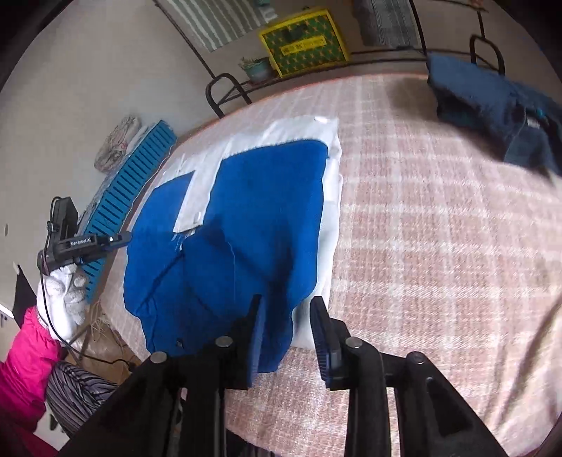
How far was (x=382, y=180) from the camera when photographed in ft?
0.664

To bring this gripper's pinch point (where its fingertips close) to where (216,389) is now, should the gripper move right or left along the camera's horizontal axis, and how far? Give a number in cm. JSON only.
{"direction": "left", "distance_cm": 2.1}

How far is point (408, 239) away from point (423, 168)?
0.298ft

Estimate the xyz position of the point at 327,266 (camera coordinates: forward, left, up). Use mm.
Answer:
(181, -37, -18)

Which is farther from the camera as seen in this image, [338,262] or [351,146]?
[351,146]

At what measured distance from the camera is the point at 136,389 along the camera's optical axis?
1.90 inches

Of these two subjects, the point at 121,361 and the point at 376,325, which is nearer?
the point at 376,325

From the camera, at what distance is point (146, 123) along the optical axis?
170.9 centimetres

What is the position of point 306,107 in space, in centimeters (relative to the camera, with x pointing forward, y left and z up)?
(35.2, -4.4, 26.1)

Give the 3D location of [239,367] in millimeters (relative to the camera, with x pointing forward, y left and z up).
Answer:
(68, 16, -44)

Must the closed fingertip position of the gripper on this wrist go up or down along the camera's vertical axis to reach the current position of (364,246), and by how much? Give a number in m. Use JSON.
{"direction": "up", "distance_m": 0.035}

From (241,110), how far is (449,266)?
59.2cm

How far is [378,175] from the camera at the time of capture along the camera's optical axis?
0.682ft

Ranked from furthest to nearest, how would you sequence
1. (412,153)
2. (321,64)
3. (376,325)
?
(321,64), (412,153), (376,325)

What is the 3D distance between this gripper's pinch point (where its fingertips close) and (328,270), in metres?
0.065

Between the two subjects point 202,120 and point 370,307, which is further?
point 202,120

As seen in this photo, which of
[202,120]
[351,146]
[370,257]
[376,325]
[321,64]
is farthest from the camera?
[202,120]

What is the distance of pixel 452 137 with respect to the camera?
0.611ft

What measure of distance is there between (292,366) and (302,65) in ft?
3.460

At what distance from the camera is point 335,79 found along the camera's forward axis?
38.5 cm

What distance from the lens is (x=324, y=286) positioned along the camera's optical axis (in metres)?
0.174

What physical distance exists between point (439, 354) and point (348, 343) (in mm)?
98

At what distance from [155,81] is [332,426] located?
225.9 centimetres

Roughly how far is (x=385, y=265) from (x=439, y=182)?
11.0 centimetres

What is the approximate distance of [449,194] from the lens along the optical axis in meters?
0.162

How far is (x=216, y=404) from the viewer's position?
0.151 feet

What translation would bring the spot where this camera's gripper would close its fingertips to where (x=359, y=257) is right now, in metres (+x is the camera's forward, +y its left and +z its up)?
(0.049, -0.064, 0.026)
